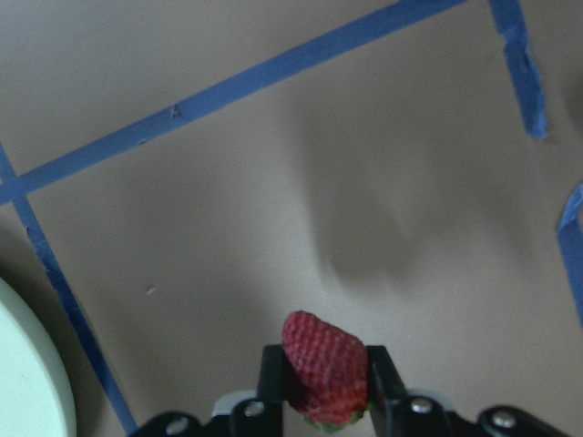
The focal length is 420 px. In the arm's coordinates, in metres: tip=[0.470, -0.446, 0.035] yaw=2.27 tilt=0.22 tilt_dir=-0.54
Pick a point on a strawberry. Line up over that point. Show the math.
Strawberry: at (326, 357)
Where the gripper would land: (325, 372)
Error right in the picture: about 0.004 m
Error up in the picture: about 0.015 m
Picture right, in the arm's axes = (cos(yaw), sin(yaw)) = (cos(2.27), sin(2.27)) = (-0.644, 0.765)
Picture up, in the arm's axes = (-sin(yaw), cos(yaw)) = (-0.765, -0.644)
Move = error right * picture right + error up * picture up = 0.004 * (-0.644, 0.765) + 0.015 * (-0.765, -0.644) = (-0.014, -0.007) m
Goal = tip + move = (0.470, -0.446) + (-0.014, -0.007) = (0.456, -0.453) m
Distance to move = sqrt((-0.014)^2 + (-0.007)^2) = 0.016 m
Lined up before the move (within 0.02 m)? 0.016 < 0.02, so yes
